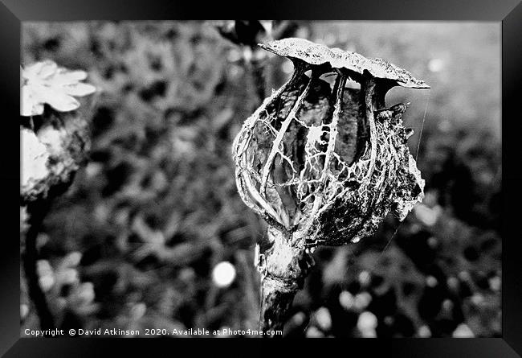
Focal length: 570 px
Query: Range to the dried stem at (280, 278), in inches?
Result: Approx. 4.7 inches
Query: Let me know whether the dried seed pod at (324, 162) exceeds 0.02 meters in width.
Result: Yes
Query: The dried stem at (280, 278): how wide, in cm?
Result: Approx. 0.9 centimeters
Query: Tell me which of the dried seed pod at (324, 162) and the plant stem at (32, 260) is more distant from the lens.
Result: The plant stem
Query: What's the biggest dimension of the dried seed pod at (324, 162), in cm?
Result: Approx. 6.0 centimeters
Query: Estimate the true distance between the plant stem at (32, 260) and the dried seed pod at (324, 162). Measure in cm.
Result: Approx. 8.8 centimeters
